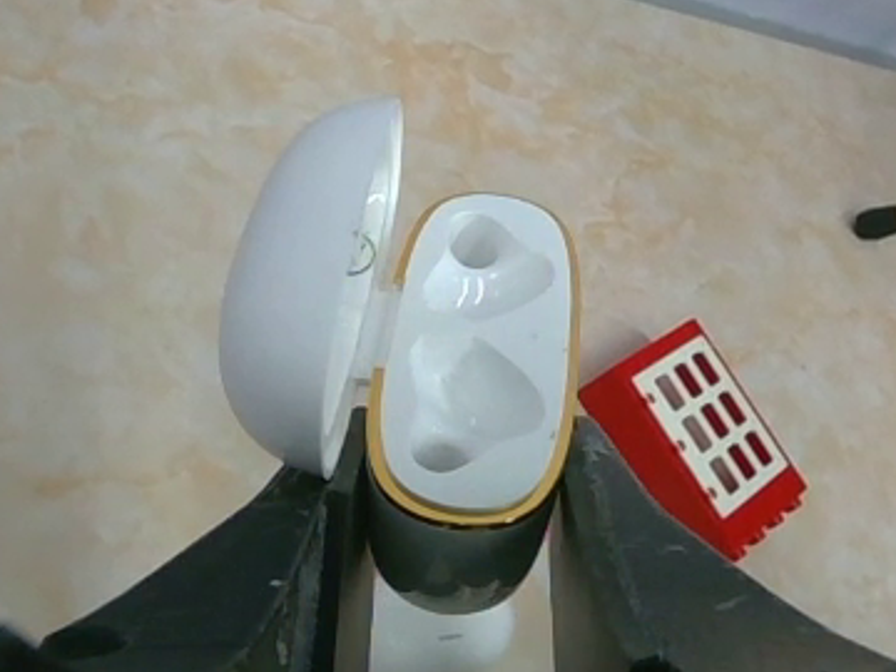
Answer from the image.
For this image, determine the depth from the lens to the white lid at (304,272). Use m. 0.112 m, roughly.
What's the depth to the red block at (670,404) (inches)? The camera is 19.1 in from the red block at (670,404).
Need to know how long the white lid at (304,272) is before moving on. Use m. That's around 0.040 m.
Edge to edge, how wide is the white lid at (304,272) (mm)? I'd put it at 15 mm.
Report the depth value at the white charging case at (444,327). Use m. I'd estimate 0.128 m.
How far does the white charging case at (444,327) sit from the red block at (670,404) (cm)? 37.2 cm
